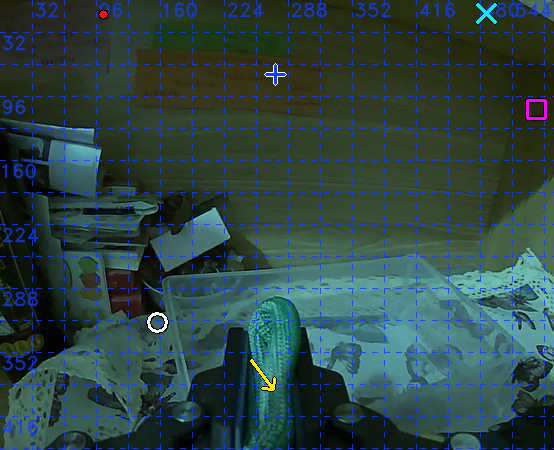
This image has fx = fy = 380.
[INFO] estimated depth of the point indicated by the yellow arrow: 3.4 inches.
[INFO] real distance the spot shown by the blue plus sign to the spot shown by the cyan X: 9.0 inches.
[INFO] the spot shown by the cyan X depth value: 9.9 inches.
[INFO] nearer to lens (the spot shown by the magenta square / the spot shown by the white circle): The spot shown by the white circle.
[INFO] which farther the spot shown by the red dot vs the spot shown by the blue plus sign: The spot shown by the blue plus sign.
